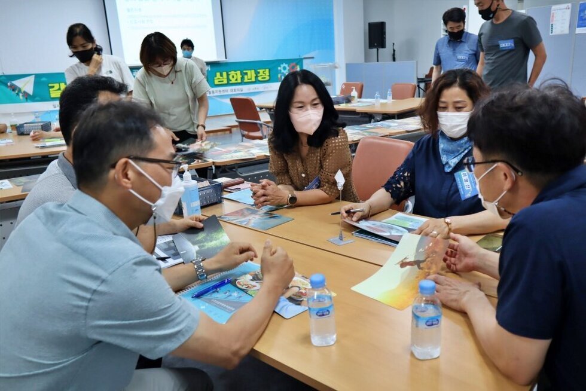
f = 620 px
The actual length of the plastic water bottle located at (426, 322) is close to 0.16 m.
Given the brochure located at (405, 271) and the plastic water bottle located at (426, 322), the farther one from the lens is the brochure.
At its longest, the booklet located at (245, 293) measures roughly 0.31 m.
